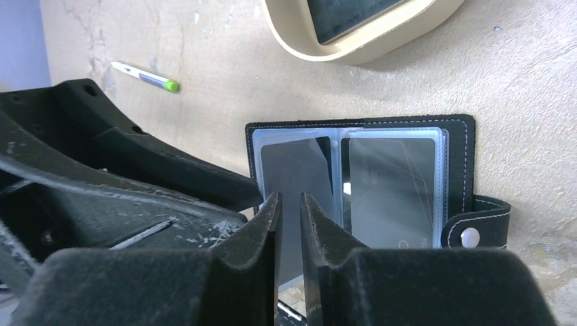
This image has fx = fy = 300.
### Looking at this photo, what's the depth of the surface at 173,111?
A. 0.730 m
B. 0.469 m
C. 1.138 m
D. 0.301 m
D

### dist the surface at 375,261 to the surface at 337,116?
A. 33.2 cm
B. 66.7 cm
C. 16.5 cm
C

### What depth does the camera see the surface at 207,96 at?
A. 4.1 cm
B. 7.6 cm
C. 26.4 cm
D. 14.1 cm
C

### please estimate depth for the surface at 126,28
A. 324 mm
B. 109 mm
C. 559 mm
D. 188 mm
A

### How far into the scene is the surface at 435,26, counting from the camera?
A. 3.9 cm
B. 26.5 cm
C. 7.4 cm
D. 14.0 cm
D

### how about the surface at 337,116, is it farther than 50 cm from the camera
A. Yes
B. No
B

